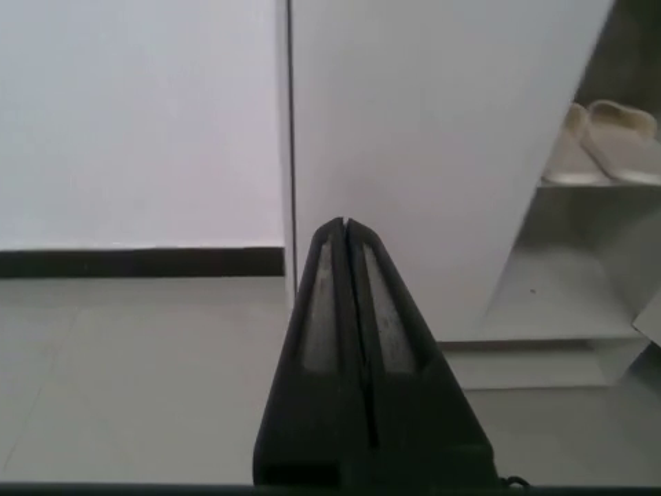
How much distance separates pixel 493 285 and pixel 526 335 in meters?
0.113

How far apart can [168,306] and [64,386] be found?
0.532 ft

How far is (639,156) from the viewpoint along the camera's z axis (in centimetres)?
45.4

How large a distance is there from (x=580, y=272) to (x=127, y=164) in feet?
1.899

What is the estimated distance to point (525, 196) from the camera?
14.39 inches

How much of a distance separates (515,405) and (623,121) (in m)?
0.349

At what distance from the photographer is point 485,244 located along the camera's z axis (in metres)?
0.397

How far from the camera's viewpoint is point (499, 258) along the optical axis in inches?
16.19

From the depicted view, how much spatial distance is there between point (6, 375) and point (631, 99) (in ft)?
2.713

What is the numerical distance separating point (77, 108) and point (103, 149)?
5.4cm

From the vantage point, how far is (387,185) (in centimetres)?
34.7

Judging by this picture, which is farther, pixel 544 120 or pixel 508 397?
pixel 508 397

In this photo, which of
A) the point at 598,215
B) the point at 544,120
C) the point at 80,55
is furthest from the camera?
the point at 598,215

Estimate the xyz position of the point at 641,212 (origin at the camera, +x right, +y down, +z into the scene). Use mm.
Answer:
(344, -39, 513)

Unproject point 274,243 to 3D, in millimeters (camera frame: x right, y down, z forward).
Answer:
(-81, -7, 644)

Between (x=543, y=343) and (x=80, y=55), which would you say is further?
(x=543, y=343)

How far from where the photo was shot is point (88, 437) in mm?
504

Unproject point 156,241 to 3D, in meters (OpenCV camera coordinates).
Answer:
(-0.247, -0.009, 0.626)

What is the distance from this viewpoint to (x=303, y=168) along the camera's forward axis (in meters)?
0.330

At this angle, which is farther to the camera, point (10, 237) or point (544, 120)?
point (10, 237)

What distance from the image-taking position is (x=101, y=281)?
25.58 inches

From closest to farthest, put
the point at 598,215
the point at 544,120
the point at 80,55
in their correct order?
the point at 544,120 → the point at 80,55 → the point at 598,215

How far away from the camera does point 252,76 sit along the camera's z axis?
1.617 feet
